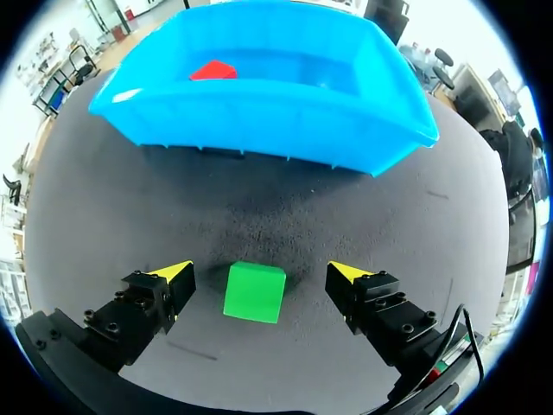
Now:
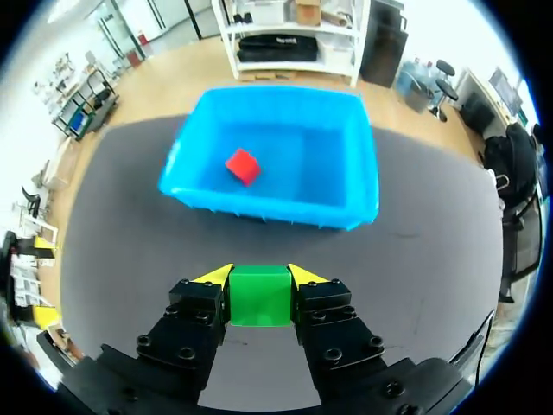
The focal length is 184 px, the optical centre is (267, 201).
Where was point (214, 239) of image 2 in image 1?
[163, 190]
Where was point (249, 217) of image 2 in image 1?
[219, 151]
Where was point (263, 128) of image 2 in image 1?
[247, 52]
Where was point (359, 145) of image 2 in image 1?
[381, 65]
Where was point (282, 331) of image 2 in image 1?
[275, 342]
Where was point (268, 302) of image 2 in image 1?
moved
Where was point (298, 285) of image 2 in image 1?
on the gripper
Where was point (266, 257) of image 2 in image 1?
[245, 216]
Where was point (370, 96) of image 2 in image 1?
hidden
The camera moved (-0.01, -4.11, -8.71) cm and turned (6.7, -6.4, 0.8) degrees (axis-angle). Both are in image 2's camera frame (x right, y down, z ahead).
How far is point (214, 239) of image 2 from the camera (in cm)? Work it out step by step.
Match in image 1: (163, 190)
Lens distortion: too large to triangulate
Depth by eye ~ 22.4 cm
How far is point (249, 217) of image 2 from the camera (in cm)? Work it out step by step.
Match in image 1: (219, 151)
Lens distortion: small
Without the rotation = (219, 151) rotated by (-6.7, 6.4, -0.8) degrees = (241, 175)
Parallax in y = 175 - 217 = -42 px
Pixels from centre = 175 - 201 = -26 px
Depth = (focal length * move down - pixels from centre * move ahead) / parallax = (184 * (-4.11) - (-26) * (-8.71)) / (-42) = (-756.24 - 226.46) / (-42) = -982.7 / (-42) = 23.4 cm
